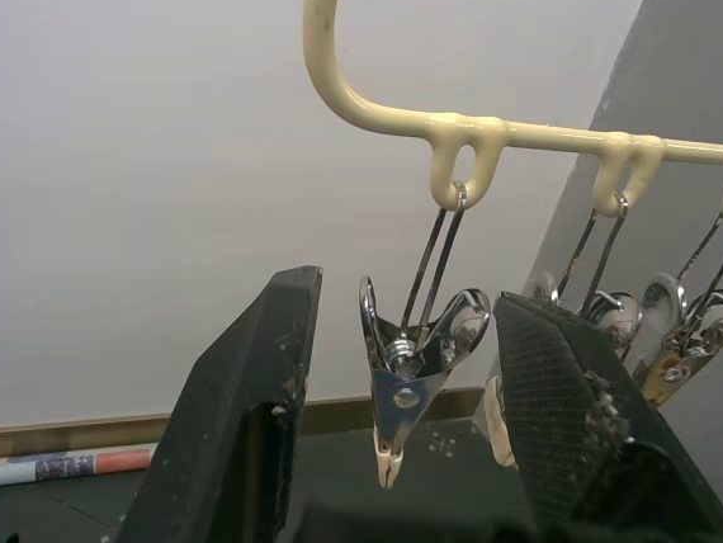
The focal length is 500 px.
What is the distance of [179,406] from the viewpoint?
0.219ft

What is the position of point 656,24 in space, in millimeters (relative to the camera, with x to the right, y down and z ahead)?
(454, -380, 738)

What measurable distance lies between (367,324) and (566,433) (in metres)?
0.080

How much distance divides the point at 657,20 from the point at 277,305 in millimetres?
894

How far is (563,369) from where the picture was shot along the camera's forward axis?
74 millimetres

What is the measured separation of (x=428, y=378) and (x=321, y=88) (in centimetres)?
8.4

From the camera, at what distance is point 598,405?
6.6 cm

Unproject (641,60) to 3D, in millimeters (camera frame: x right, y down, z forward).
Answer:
(445, -336, 766)

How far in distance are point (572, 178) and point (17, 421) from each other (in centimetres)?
104.9

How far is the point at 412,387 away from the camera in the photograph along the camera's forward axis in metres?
0.138

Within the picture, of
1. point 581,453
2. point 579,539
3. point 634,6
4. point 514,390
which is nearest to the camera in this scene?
point 579,539

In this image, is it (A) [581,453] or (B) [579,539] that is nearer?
(B) [579,539]

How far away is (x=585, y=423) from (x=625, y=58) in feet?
2.969

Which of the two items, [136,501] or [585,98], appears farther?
[585,98]

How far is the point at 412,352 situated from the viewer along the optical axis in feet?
0.449

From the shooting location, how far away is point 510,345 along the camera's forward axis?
9.7 centimetres

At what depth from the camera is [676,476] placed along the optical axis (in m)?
0.059

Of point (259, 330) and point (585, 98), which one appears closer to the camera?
point (259, 330)

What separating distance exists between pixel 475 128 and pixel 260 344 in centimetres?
10.1

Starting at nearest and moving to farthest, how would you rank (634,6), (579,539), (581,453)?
1. (579,539)
2. (581,453)
3. (634,6)

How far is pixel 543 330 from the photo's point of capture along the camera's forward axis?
8.3 cm

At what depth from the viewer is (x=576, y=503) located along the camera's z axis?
0.219ft

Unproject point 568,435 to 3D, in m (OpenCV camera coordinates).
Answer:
(0.030, 0.023, 0.070)
